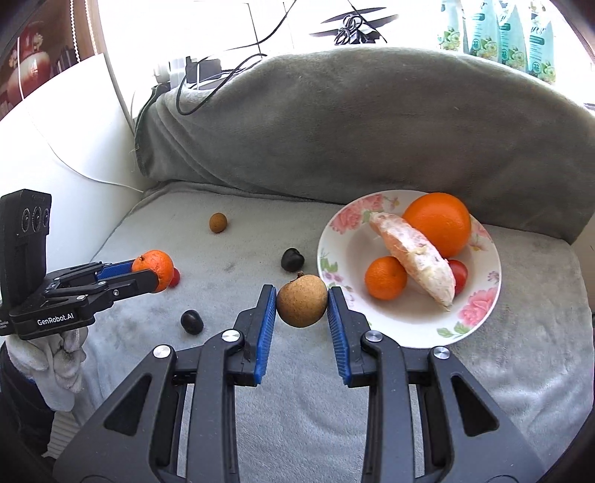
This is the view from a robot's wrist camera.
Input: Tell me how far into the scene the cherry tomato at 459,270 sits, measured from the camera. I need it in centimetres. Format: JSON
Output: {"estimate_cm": 15.7}
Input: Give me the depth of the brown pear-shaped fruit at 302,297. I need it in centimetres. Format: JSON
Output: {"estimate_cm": 10.8}
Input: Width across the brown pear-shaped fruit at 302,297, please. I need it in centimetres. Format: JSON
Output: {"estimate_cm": 2.8}
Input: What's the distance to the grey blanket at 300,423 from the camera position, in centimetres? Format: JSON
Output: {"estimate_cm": 12.7}
